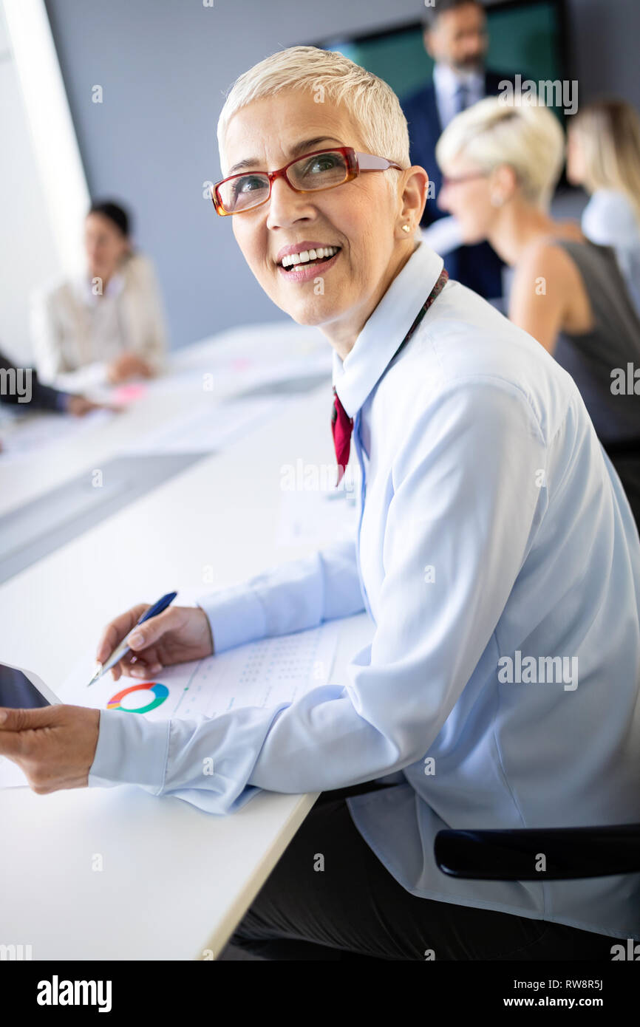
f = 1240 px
In the real scene, the blurred woman in white blouse at pixel (100, 312) and pixel (534, 196) are separated by 61.6 inches, point to point.
The distance from the camera to the shirt collar at pixel (384, 329) comes out to 40.7 inches.
Comparing how far the blurred woman in white blouse at pixel (100, 312) and the shirt cuff at pixel (129, 751) are from the camera, the nearer is the shirt cuff.
Measured from the camera, the red framed eyeglasses are 39.9 inches away.
Relative to the camera, pixel (615, 567) sits at a depth of 40.9 inches.
Looking through the camera, pixel (509, 51) is about 136.4 inches away.
Of the two, pixel (534, 196) and pixel (375, 118), the one nearest the camera is pixel (375, 118).
The distance of the red framed eyeglasses at pixel (296, 176) from the shirt collar at pixel (384, 329) is about 5.6 inches.
